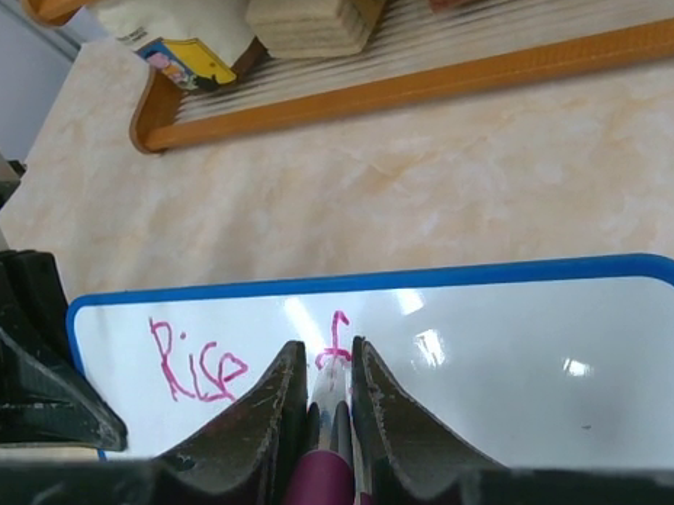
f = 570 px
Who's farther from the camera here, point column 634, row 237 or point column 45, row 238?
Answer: point column 45, row 238
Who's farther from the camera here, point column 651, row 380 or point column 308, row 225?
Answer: point column 308, row 225
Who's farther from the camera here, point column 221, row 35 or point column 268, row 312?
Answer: point column 221, row 35
